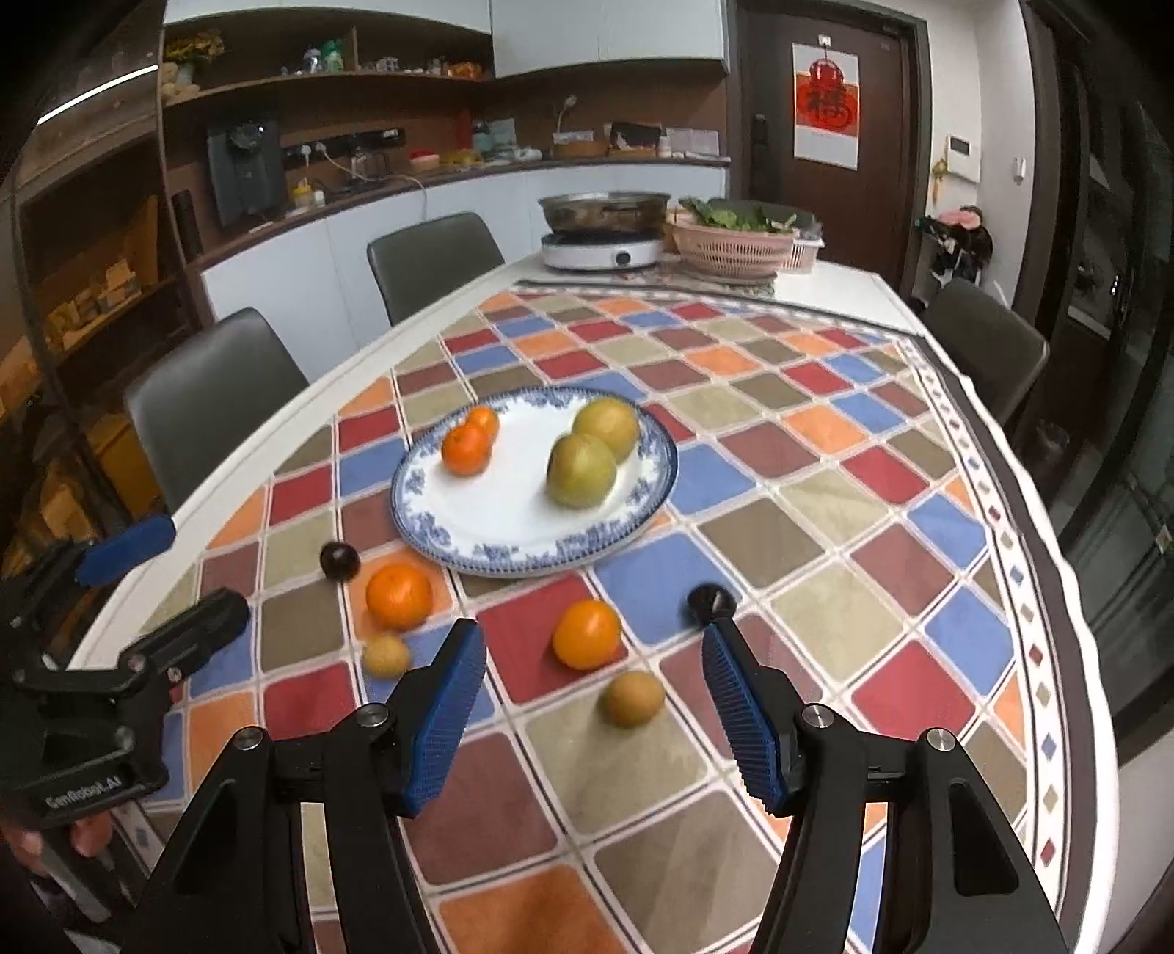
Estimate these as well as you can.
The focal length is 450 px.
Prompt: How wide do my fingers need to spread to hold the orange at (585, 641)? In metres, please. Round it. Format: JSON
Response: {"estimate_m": 0.03}

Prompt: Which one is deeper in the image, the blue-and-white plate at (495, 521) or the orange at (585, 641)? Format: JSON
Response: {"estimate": "blue-and-white plate"}

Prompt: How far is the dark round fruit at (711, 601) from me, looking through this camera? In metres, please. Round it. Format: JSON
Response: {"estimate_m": 0.23}

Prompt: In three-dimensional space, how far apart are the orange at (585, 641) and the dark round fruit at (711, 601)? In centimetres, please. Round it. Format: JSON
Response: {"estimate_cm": 7}

